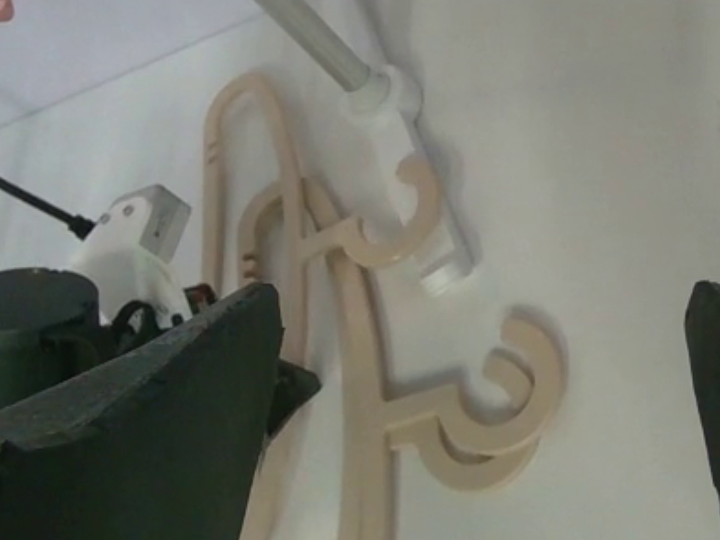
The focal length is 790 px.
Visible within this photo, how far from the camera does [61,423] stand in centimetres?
8.9

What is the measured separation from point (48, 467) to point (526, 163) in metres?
0.467

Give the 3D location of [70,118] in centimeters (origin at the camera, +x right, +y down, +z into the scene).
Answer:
(-30.5, -16.5, 89.6)

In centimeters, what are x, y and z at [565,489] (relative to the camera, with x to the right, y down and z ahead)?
(10.9, 11.6, 41.5)

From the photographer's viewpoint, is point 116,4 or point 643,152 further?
point 116,4

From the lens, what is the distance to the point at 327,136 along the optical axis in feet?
2.105

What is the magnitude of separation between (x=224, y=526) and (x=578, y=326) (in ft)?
1.161

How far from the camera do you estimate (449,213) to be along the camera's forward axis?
524 mm

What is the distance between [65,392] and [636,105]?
1.480 feet

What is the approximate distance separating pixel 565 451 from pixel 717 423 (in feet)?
1.028

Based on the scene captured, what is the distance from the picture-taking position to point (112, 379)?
0.342ft

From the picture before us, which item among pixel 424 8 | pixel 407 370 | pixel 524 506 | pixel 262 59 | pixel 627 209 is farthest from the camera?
pixel 262 59

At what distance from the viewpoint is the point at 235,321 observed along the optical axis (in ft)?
0.415

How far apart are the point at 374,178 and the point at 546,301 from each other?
182 mm

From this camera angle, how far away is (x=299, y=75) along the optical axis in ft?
2.287

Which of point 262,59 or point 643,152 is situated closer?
point 643,152

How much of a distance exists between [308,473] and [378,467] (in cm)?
5.6

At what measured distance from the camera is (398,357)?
1.686ft

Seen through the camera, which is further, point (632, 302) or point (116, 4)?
point (116, 4)

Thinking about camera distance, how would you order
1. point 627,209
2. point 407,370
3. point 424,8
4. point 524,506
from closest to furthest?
1. point 524,506
2. point 627,209
3. point 407,370
4. point 424,8

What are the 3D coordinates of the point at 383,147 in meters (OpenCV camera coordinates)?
(0.019, -0.090, 0.577)

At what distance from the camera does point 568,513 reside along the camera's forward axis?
408 mm

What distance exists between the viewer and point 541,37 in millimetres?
551
